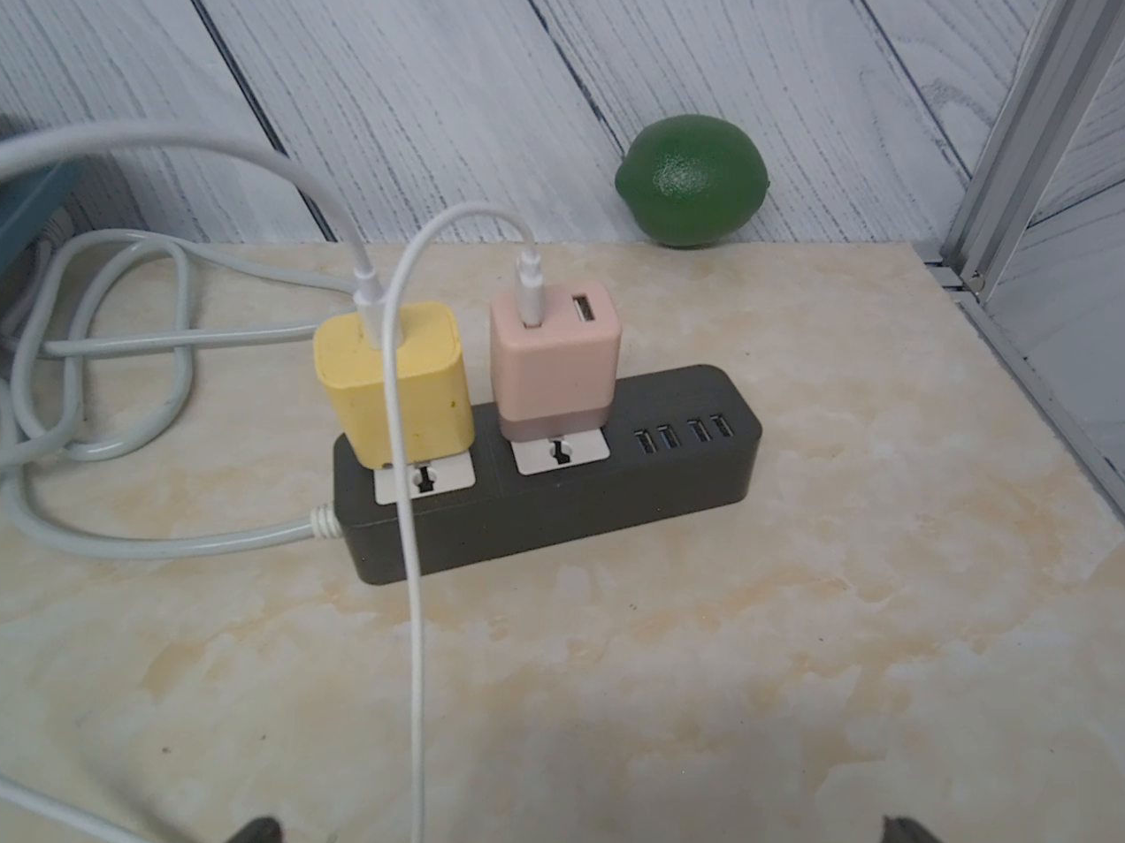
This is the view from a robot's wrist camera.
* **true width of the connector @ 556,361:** 4 cm
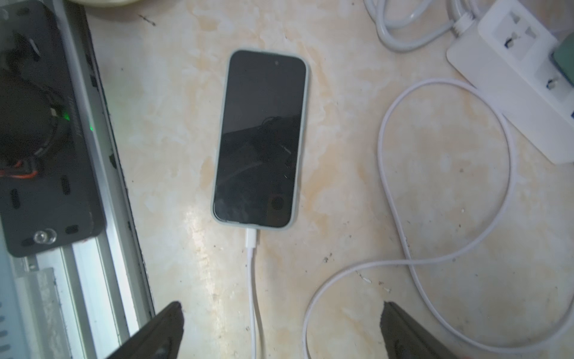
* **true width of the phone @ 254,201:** 7 cm
